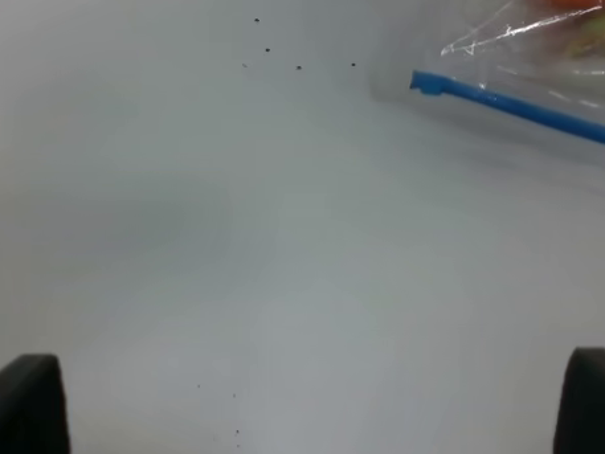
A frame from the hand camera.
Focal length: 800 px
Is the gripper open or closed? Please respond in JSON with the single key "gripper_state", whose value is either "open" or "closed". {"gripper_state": "open"}
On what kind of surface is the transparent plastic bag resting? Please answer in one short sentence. The transparent plastic bag is resting on a pale, smooth surface.
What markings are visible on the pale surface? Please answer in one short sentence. The pale surface is marked with several small dark specks.
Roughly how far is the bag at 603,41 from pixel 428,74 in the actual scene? 0.117 m
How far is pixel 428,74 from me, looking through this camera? 0.528 m
